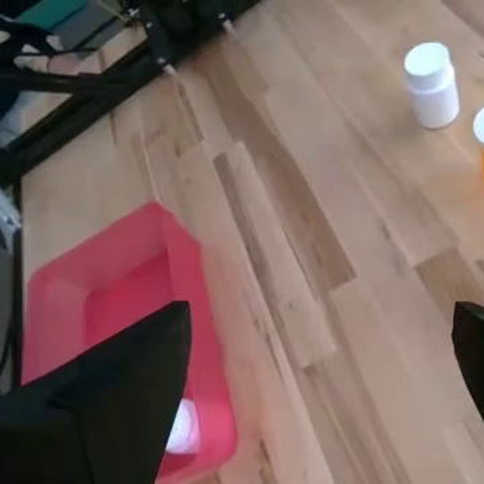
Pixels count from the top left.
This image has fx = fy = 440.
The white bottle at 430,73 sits 35.3 centimeters from the camera.
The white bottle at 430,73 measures 3.8 centimeters across.
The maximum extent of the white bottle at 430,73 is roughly 7.6 centimeters.
